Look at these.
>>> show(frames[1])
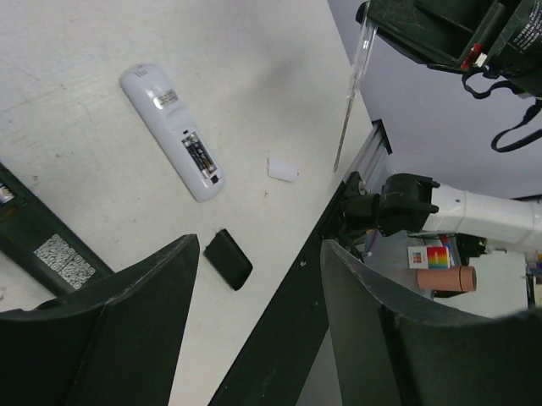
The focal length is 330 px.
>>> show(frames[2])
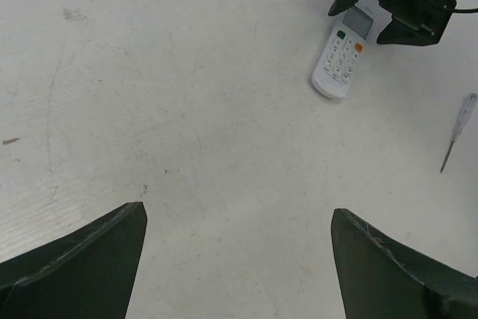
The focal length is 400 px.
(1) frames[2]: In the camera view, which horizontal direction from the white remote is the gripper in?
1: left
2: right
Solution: 1: left
